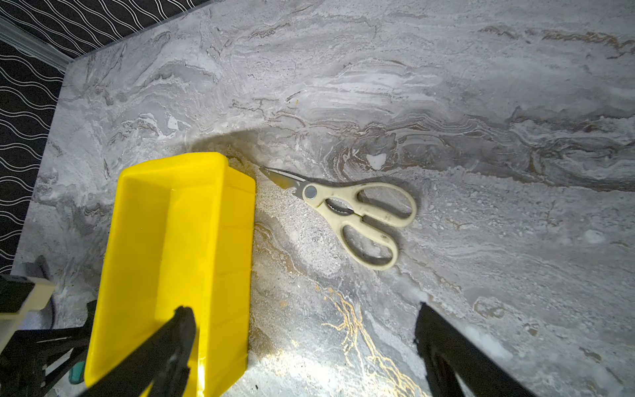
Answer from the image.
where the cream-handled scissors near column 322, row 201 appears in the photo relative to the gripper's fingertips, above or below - above
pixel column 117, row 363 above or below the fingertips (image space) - below
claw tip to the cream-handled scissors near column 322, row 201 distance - 7 in
